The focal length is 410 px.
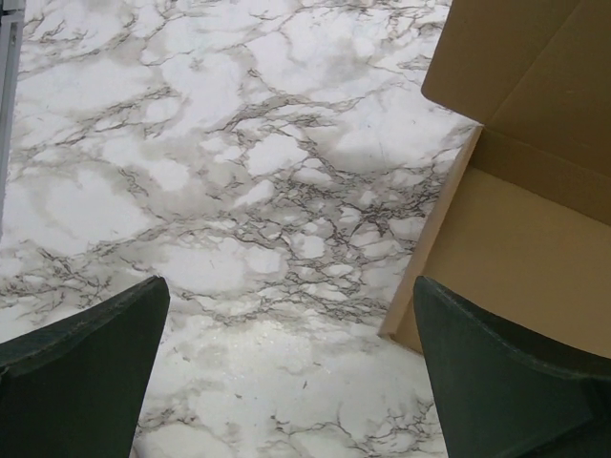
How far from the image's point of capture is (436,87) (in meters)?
0.30

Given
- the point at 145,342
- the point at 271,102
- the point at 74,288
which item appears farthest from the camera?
the point at 271,102

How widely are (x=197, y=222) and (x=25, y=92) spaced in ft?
0.79

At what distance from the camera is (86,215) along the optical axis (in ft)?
1.28

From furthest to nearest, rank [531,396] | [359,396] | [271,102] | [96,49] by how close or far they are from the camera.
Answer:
[96,49]
[271,102]
[359,396]
[531,396]

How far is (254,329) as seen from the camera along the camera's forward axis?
1.158 feet

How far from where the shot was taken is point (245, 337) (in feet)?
1.15

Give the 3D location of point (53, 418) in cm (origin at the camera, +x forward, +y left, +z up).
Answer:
(8.2, 5.0, -3.8)

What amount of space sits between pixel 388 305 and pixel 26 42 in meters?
0.47

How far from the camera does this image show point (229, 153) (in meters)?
0.40

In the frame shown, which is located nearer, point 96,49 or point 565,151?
point 565,151

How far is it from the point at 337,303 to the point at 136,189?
218mm

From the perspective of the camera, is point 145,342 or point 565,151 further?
point 565,151

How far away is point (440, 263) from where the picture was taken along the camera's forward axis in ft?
1.17

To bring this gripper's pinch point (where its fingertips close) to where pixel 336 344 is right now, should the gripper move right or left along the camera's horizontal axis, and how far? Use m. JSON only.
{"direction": "right", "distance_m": 0.032}

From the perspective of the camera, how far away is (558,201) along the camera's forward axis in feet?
1.20

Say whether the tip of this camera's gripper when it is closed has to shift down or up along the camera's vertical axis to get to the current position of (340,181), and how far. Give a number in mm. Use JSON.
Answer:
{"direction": "up", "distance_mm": 65}

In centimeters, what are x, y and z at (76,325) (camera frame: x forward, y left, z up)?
(9.8, 5.4, -2.3)

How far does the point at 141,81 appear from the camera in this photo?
0.43 m

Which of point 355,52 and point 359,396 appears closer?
point 359,396

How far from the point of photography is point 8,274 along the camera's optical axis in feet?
1.24

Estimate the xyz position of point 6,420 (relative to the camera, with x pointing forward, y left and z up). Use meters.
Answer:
(0.069, 0.050, -0.032)

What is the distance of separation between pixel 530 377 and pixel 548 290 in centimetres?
32.3

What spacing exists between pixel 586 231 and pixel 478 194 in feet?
0.32

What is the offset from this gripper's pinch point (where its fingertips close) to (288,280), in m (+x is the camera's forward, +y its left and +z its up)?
(0.214, 0.009, -0.024)

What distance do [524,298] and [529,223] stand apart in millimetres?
67

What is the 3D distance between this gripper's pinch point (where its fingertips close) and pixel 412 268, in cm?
20.1
